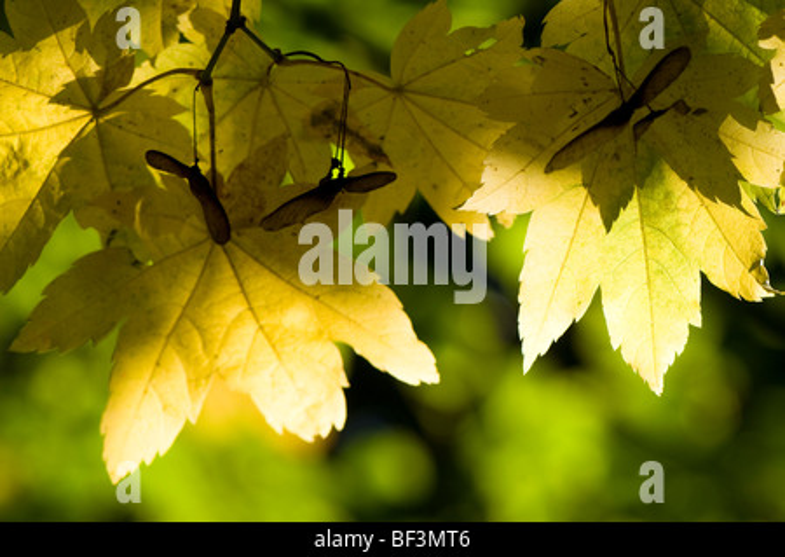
how wide would u say the maple leaf seen at (x=218, y=327) is
Measure in centimetres. Just the number.
9.3
The maple leaf seen at (x=218, y=327) — depth (centimetres)? Just the number.
26.9
How long is the silhouetted seed seen at (x=625, y=112) in actual size (centimetres)? Just the number.
4.0
